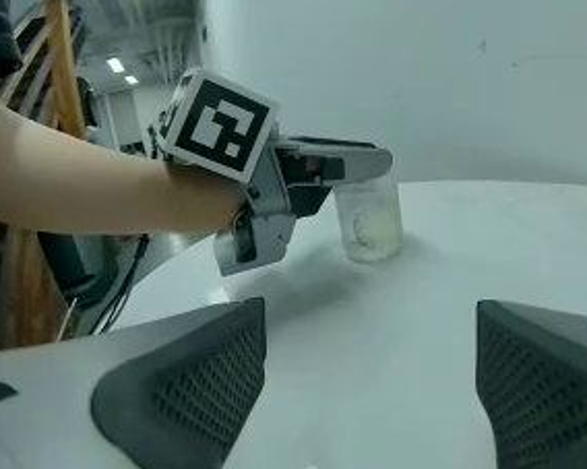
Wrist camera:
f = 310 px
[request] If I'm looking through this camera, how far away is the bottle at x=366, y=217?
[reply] 30.9 centimetres
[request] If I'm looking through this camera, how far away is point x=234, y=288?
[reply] 39.2 centimetres
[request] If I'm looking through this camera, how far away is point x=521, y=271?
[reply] 25.5 centimetres
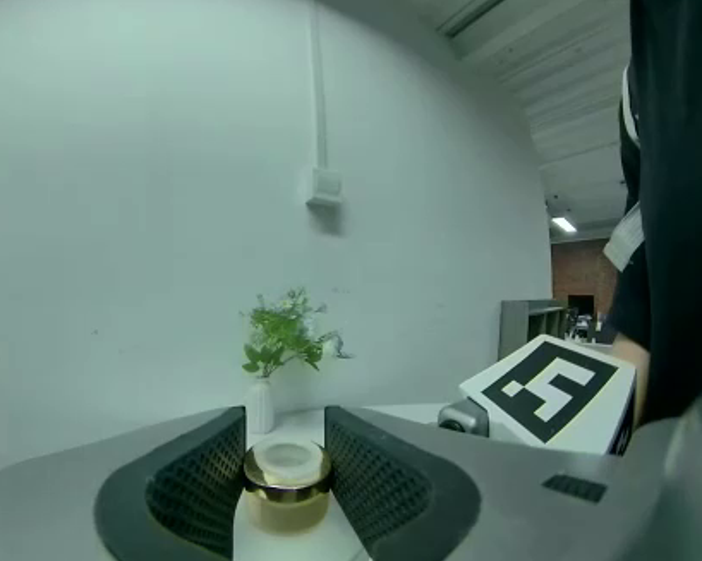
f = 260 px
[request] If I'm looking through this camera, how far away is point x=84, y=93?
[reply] 33.6 centimetres
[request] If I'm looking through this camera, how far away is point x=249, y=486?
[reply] 8.1 centimetres
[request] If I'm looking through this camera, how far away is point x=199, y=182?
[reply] 51.3 centimetres
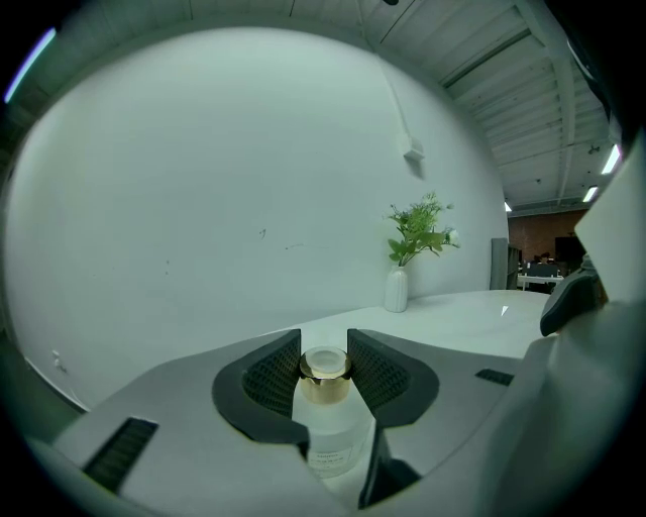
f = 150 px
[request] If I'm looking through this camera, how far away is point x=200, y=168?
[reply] 29.6 centimetres
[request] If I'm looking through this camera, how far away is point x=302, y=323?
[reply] 36.8 centimetres
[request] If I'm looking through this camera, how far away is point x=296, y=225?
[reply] 37.7 centimetres
